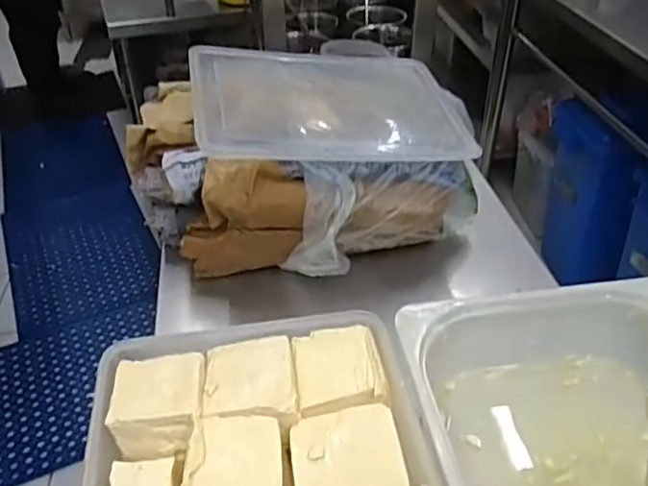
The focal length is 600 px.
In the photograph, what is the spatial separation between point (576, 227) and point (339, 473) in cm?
162.6

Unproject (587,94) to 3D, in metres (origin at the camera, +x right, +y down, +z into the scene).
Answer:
(0.790, -0.444, 1.799)

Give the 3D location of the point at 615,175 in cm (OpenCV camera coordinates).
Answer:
(79.6, -18.5, 164.0)

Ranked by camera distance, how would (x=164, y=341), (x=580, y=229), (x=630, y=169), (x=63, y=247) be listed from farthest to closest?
(x=63, y=247) → (x=580, y=229) → (x=630, y=169) → (x=164, y=341)

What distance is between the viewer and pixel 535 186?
229.7 cm

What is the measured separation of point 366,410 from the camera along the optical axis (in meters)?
0.49

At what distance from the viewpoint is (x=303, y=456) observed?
1.516 feet

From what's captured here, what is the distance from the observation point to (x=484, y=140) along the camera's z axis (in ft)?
8.01

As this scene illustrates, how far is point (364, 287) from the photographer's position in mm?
778

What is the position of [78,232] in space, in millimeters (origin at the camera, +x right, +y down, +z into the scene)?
(-971, -40, 2376)

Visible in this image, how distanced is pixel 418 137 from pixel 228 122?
9.65 inches

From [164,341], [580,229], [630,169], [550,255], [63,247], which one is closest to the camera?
[164,341]

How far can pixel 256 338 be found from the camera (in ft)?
1.83

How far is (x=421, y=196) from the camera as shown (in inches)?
29.34

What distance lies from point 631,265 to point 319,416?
1454 millimetres

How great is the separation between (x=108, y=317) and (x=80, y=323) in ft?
0.29

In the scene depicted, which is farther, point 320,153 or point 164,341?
point 320,153

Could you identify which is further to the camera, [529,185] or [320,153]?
[529,185]

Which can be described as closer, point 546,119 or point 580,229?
point 580,229

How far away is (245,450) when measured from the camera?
1.519 ft

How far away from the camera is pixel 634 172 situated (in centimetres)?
155.4

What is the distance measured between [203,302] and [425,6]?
65.6 cm

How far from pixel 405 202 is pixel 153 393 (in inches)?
14.90
